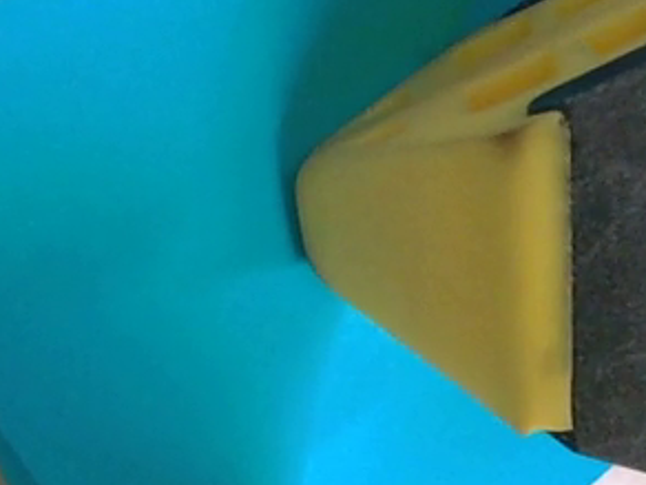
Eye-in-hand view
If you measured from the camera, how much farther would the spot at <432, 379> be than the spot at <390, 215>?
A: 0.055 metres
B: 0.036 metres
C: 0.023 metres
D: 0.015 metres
B: 0.036 metres
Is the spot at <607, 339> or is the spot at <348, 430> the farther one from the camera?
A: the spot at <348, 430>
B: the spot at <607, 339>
A: the spot at <348, 430>
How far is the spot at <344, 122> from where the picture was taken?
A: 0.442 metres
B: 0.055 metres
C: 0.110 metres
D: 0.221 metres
C: 0.110 metres
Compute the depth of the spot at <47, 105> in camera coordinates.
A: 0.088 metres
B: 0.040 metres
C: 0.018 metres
A: 0.088 metres
